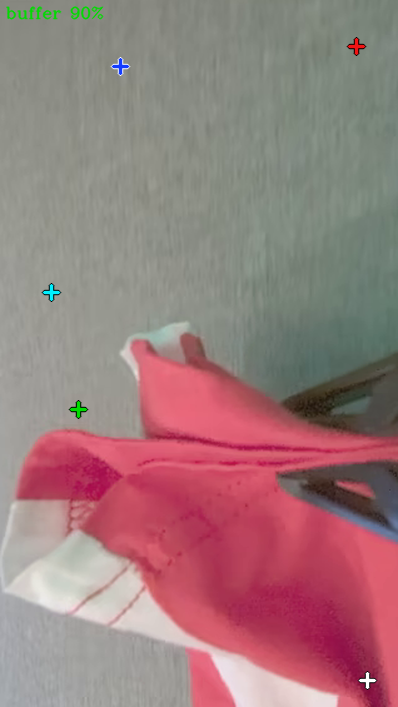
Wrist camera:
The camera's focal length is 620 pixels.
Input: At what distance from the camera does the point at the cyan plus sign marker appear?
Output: 0.230m
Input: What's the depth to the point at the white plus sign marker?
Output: 0.145m
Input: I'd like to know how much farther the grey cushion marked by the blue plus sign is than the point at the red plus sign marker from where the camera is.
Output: 0.050m
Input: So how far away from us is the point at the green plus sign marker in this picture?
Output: 0.218m
